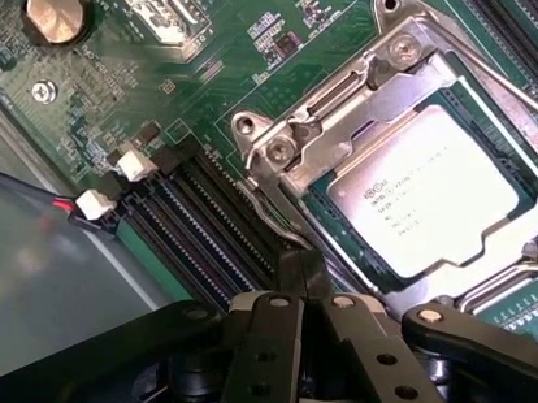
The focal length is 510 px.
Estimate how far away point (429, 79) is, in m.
0.14
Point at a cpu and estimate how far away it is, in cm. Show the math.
Pixel: (435, 190)
Endpoints: (368, 244), (484, 151)
Apparent size = sqrt((484 - 368)^2 + (244 - 151)^2) = 149 px
True size: about 4.2 cm
Distance = focal length * true size / apparent size = 510 * 4.2 / 149 = 14.4 cm
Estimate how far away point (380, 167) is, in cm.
14.6
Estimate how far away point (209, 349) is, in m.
0.10
